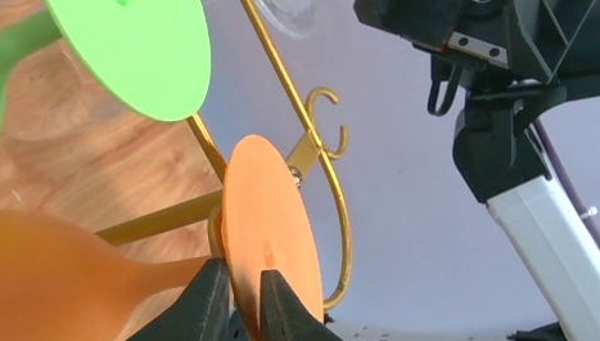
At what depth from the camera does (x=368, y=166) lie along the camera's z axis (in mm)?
855

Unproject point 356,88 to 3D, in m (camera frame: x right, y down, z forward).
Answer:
(0.078, -0.116, 0.813)

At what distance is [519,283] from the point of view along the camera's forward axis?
0.870m

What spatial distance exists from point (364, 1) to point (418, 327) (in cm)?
71.6

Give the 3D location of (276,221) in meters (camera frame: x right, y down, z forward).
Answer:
(-0.007, 0.016, 0.169)

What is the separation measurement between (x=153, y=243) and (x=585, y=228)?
43.5 centimetres

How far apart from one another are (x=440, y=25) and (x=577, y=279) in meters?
0.255

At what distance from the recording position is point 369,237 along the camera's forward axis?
0.903 m

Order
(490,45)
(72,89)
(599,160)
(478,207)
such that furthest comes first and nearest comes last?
1. (478,207)
2. (599,160)
3. (72,89)
4. (490,45)

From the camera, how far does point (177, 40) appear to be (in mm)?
159

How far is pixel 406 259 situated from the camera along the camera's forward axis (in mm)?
899

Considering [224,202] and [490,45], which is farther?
[490,45]

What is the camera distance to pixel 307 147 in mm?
236

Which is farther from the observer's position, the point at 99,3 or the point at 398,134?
the point at 398,134

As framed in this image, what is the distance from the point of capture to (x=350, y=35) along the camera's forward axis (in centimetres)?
78.6

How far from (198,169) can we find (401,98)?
0.301m

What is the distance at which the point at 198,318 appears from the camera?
0.097 m

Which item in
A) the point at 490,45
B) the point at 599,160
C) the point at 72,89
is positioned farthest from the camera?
the point at 599,160

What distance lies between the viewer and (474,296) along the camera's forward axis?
2.938ft

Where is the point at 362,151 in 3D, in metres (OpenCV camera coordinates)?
(0.091, -0.028, 0.848)

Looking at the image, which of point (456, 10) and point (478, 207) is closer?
point (456, 10)

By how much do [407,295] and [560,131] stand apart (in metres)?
0.345

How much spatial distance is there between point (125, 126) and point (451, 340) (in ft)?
1.434
